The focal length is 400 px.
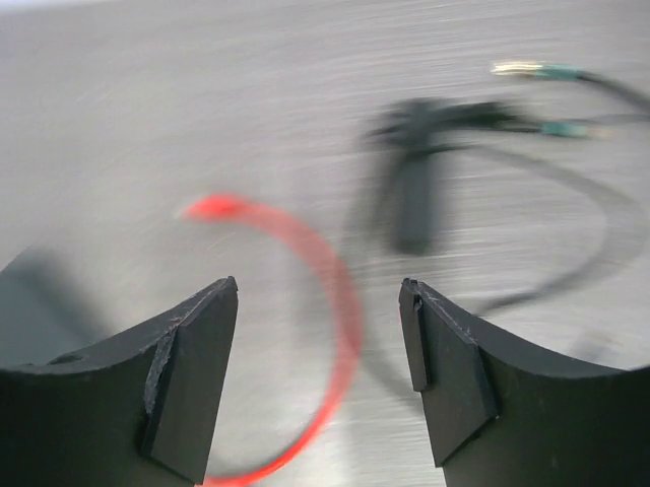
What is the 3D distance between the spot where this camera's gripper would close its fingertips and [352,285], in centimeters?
16.9

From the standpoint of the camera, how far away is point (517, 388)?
6.2 cm

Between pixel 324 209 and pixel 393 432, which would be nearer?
pixel 393 432

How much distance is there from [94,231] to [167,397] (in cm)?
30.4

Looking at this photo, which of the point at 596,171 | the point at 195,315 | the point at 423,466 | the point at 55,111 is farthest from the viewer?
the point at 55,111

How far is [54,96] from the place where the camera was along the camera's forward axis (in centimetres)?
37.2

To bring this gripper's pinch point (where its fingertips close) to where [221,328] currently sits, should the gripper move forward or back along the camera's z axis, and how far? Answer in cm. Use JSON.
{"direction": "back", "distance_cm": 1.9}

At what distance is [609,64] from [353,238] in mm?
278

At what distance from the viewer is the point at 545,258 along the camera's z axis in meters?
0.313

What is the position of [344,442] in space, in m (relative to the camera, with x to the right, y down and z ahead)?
(0.013, 0.147, 0.291)

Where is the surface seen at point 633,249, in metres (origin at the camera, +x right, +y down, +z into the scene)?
(0.242, 0.005, 0.311)

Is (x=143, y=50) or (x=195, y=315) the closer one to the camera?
(x=195, y=315)

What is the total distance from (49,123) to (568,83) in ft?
1.549

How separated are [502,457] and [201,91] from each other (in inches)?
14.67

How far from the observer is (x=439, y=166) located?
33.4 cm

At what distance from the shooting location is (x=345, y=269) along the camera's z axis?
320 millimetres

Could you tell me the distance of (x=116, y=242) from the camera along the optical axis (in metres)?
0.336

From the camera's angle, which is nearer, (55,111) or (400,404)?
(400,404)

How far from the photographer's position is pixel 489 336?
90 millimetres

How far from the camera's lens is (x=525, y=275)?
31.1cm

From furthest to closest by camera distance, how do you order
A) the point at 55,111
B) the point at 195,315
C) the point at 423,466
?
the point at 55,111
the point at 423,466
the point at 195,315

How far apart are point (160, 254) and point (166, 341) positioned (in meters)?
0.265

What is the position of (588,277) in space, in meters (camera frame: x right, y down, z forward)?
(0.205, 0.027, 0.308)

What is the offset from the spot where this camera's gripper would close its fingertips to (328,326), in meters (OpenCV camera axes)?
(0.004, 0.047, 0.161)

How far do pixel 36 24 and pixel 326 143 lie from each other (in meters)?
0.320

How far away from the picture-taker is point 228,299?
5.42 inches

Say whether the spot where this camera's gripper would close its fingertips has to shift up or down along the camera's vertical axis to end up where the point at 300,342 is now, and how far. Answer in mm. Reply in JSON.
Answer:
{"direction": "down", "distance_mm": 59}
